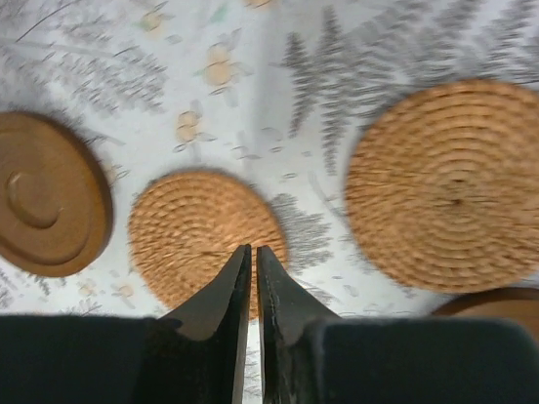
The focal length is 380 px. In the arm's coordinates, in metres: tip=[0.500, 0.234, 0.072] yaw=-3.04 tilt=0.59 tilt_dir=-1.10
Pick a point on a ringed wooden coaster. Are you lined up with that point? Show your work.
Ringed wooden coaster: at (33, 190)
Going straight down, the gripper lands at: (282, 201)
Gap right in the picture: about -0.156 m
Gap up in the picture: about -0.002 m
Picture right, in the arm's axes = (cos(yaw), sin(yaw)) = (cos(-3.04), sin(-3.04)) = (-0.995, -0.101)
Picture up, in the arm's axes = (-sin(yaw), cos(yaw)) = (0.101, -0.995)
Move = gap right * picture right + gap up * picture up = -0.156 * (-0.995, -0.101) + (-0.002) * (0.101, -0.995) = (0.155, 0.018) m
Goal = tip + move = (0.500, 0.234) + (0.155, 0.018) = (0.655, 0.252) m
Distance to move = sqrt(0.155^2 + 0.018^2) = 0.156 m
Lined up (within 0.02 m)? 0.156 >= 0.02, so no
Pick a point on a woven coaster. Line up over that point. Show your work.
Woven coaster: at (454, 184)
Going straight down, the gripper lands at: (282, 201)
Gap right in the picture: about 0.083 m
Gap up in the picture: about 0.016 m
Picture right, in the arm's axes = (cos(yaw), sin(yaw)) = (cos(-3.04), sin(-3.04)) = (-0.995, -0.101)
Picture up, in the arm's axes = (-sin(yaw), cos(yaw)) = (0.101, -0.995)
Move = gap right * picture right + gap up * picture up = 0.083 * (-0.995, -0.101) + 0.016 * (0.101, -0.995) = (-0.081, -0.024) m
Goal = tip + move = (0.500, 0.234) + (-0.081, -0.024) = (0.419, 0.210) m
Distance to move = sqrt((-0.081)^2 + (-0.024)^2) = 0.084 m
Already lined up (within 0.02 m)? 0.084 >= 0.02, so no
